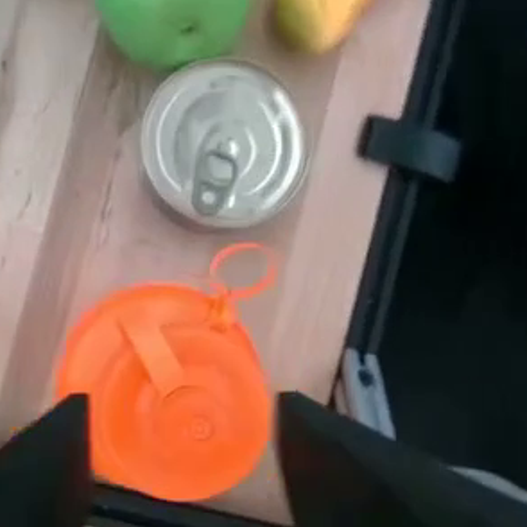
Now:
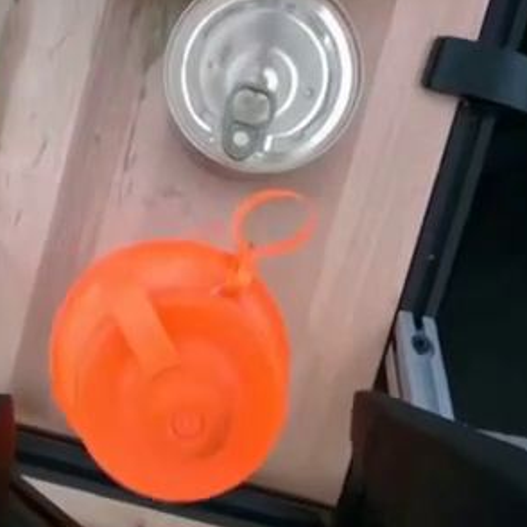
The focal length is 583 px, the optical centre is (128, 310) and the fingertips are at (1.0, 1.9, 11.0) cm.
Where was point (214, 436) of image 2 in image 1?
[218, 444]
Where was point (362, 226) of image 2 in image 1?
[313, 274]
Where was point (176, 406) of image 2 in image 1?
[189, 418]
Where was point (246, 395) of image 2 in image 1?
[240, 411]
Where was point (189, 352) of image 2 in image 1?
[194, 375]
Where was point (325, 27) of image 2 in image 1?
[277, 105]
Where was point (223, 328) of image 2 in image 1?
[220, 356]
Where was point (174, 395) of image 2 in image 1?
[187, 409]
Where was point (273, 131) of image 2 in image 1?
[236, 192]
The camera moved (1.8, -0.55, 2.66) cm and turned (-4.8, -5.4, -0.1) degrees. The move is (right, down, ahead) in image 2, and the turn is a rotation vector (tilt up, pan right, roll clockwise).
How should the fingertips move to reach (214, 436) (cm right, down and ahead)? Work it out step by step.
Same point in image 1: (218, 444)
Lens distortion: small
Without the rotation = (218, 444) rotated by (4.8, 5.4, 0.1) degrees = (273, 396)
Shift in x = 273 - 214 = 59 px
Pixels from centre = 273 - 128 = 145 px
Depth = (focal length * move right - pixels from centre * move ahead) / shift = (583 * 1.8 - 145 * 2.66) / 59 = (1049.4 - 385.7) / 59 = 663.7 / 59 = 11.2 cm
Right of the camera = (x - centre x) * depth / focal length = (214 - 128) * 11.2 / 583 = 1.7 cm
Down from the camera = (y - centre y) * depth / focal length = (436 - 310) * 11.2 / 583 = 2.4 cm
Offset = (right, down, depth) - fingertips = (1.7, 2.4, 11.2) - (1.0, 1.9, 11.0) = (0.7, 0.5, 0.2) cm
Is that point where the fingertips would close? yes
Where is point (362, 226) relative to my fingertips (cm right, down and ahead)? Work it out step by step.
Same point in image 1: (313, 274)
Lens distortion: small, but the point shifts too little to triangulate reliably
Depth ≈ 29.4 cm
Right of the camera = (x - centre x) * depth / focal length = (362 - 128) * 29.4 / 583 = 11.8 cm
Down from the camera = (y - centre y) * depth / focal length = (226 - 310) * 29.4 / 583 = -4.2 cm
Offset = (right, down, depth) - fingertips = (11.8, -4.2, 29.4) - (1.0, 1.9, 11.0) = (10.8, -6.1, 18.4) cm
Is that point where the fingertips would close? no
